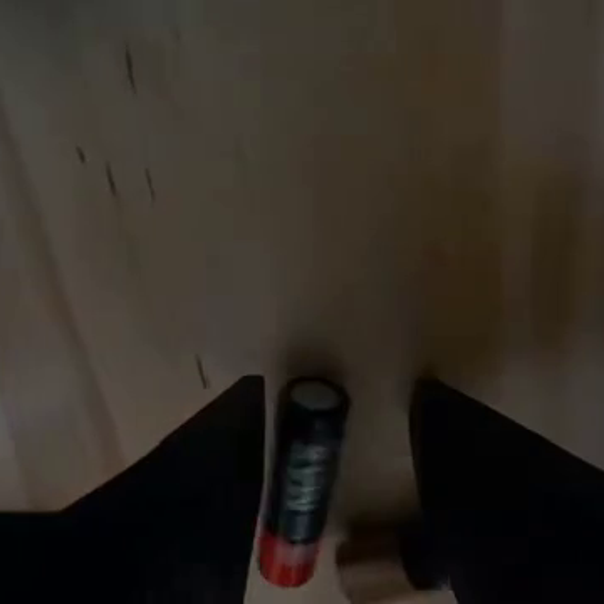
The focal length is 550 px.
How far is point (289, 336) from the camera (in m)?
0.099
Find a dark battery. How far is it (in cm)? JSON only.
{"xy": [306, 477], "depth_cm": 10.1}
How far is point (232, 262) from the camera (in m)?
0.095
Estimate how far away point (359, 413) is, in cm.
10.3
